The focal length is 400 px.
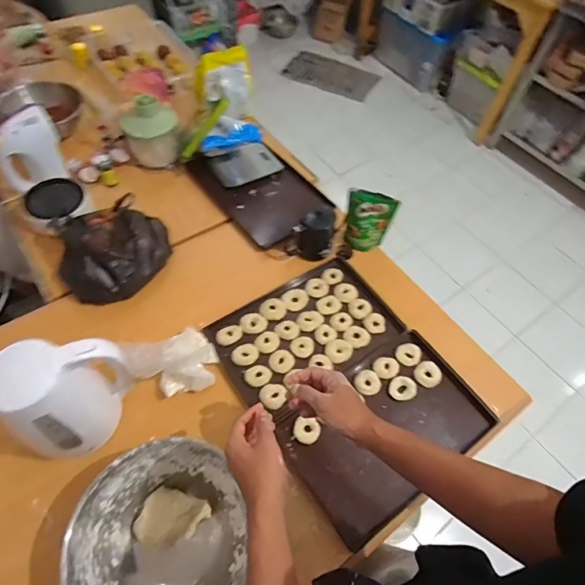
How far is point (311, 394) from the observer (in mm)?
548

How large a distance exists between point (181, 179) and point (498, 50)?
1880 mm

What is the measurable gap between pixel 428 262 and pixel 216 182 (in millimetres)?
1181

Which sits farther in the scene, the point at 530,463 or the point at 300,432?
the point at 530,463

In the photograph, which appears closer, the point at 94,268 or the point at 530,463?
the point at 94,268

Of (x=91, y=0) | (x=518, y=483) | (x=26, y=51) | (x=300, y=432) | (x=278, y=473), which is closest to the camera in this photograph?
(x=518, y=483)

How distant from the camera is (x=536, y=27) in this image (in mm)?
1749

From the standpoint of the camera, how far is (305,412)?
605mm

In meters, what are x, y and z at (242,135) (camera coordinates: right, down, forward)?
(-0.125, -0.390, 1.001)

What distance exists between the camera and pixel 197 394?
77.3 cm

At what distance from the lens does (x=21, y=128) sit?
0.861 m

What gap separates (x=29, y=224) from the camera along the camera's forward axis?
92.5 cm

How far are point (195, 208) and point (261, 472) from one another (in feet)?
2.241

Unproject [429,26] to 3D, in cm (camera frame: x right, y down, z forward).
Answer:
(75.4, -146.4, 221.6)

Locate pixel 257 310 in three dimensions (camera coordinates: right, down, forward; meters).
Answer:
(-0.076, 0.039, 0.866)

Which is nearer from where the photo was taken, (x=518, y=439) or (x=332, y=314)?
(x=332, y=314)

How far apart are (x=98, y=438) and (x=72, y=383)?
0.149 m

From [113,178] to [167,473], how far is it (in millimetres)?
717

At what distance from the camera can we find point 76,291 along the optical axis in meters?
0.810

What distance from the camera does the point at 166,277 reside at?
926 mm

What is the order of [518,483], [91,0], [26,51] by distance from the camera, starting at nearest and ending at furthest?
[518,483], [26,51], [91,0]

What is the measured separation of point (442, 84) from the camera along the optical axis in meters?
2.442

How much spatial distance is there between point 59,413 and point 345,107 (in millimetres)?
2239
